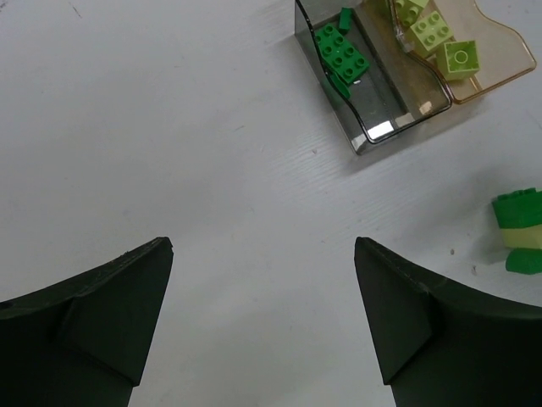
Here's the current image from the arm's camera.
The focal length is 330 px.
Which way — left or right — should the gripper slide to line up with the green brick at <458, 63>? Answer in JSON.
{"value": "right"}
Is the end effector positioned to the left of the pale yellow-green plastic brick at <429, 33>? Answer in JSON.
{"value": true}
